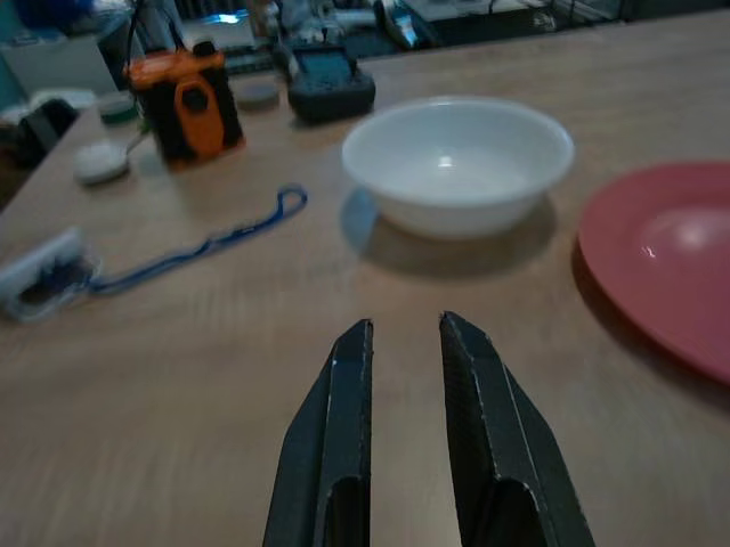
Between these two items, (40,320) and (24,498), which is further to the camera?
(40,320)

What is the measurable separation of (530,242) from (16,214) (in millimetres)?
429

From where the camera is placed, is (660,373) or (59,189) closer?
(660,373)

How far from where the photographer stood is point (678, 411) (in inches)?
8.15

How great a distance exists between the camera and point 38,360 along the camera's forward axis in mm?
266

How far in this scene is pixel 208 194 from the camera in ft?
1.32

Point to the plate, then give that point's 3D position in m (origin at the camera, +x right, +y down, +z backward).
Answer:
[668, 256], at (0.180, -0.006, -0.283)

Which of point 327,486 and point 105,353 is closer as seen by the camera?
point 327,486

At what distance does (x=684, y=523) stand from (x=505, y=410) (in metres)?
0.15

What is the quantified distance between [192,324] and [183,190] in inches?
6.93

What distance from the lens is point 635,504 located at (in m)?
0.18

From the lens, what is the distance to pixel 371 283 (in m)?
0.30

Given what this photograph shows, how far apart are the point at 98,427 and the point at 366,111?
0.40 metres

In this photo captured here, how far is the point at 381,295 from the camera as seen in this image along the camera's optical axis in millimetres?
286

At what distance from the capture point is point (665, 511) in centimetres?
17.6

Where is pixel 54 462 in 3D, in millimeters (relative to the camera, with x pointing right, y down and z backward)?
(-147, 91, -215)

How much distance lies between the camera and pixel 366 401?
7.8cm

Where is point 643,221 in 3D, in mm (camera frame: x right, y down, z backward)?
(180, -30, -310)

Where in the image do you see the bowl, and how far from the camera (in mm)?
(459, 162), 384 mm
